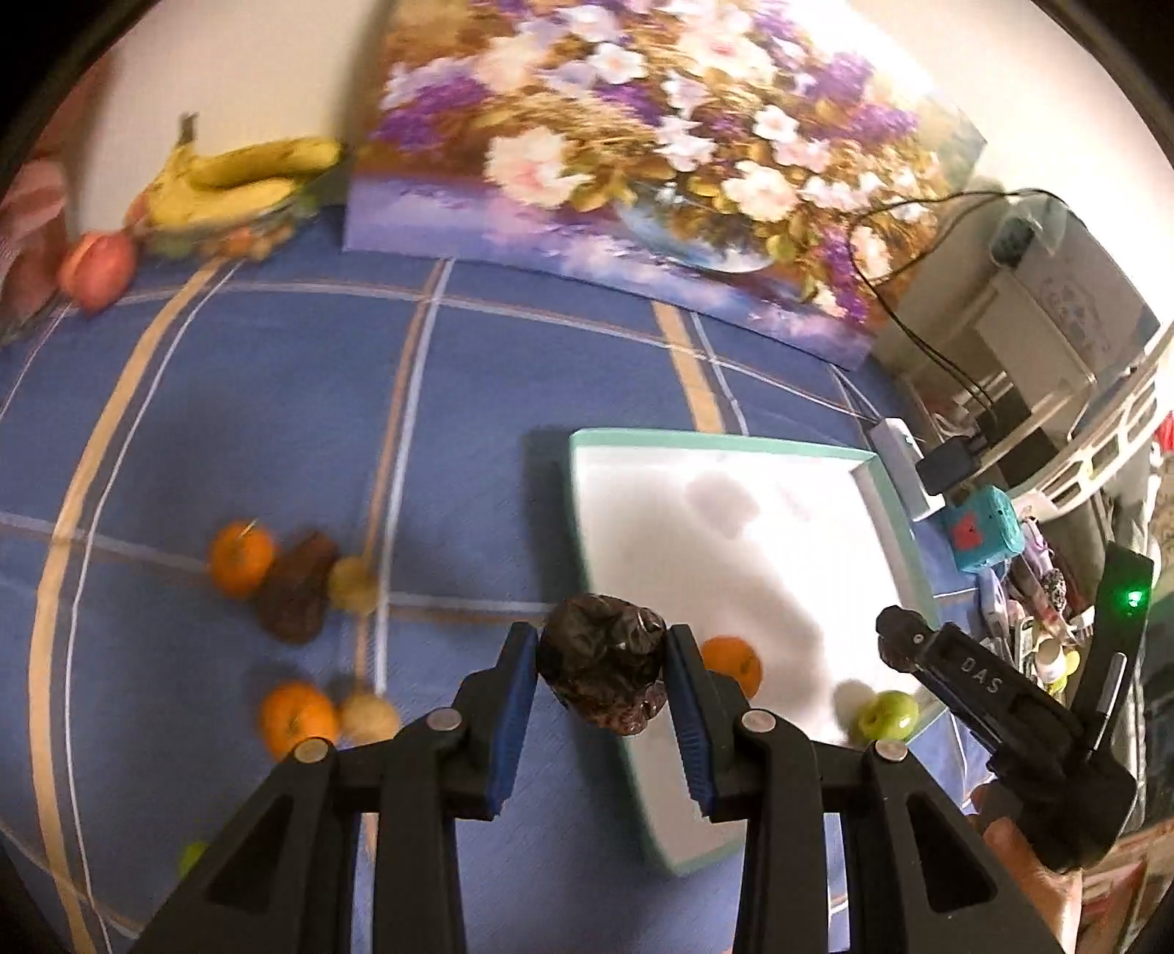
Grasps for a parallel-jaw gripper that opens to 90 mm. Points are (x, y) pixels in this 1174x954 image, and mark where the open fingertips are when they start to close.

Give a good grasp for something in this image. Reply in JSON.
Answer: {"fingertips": [[251, 646], [339, 522]]}

